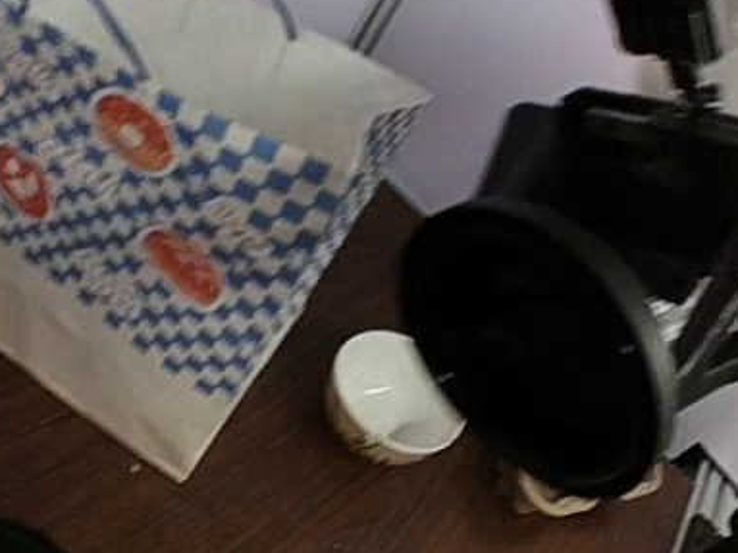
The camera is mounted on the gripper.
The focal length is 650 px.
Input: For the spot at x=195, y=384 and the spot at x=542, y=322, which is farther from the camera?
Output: My answer is the spot at x=195, y=384.
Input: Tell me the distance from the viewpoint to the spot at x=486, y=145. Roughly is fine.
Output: The camera is 833 mm from the spot at x=486, y=145.
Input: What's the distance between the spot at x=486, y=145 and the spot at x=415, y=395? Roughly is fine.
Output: approx 405 mm
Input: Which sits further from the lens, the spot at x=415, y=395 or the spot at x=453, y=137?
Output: The farther one is the spot at x=453, y=137.
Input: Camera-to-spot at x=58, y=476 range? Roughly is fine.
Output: About 394 mm.
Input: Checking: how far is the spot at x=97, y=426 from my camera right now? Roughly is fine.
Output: Its depth is about 435 mm.
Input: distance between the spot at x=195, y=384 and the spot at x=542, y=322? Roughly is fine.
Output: The distance is about 266 mm.
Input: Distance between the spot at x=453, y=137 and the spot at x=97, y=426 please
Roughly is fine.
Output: They're about 601 mm apart.
